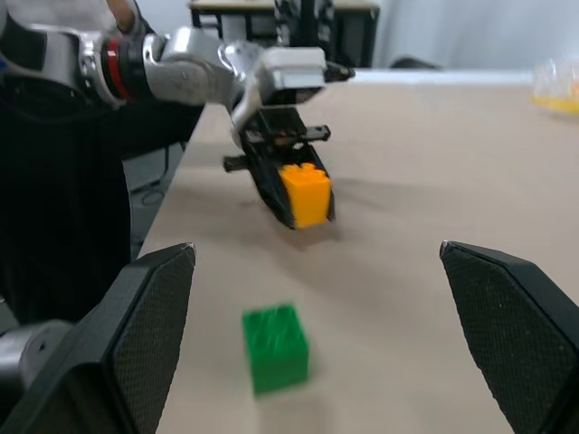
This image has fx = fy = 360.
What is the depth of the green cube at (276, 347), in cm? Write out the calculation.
Actual size ≈ 4.3 cm
Opposite edges: (269, 307), (284, 387)
Size in the image = sqrt((284 - 269)^2 + (387 - 307)^2) = 81 px
Depth = focal length * actual size / size in the image = 360 * 4.3 / 81 = 19.1 cm
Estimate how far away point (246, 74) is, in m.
0.313
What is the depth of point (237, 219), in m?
0.321
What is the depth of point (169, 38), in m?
0.323
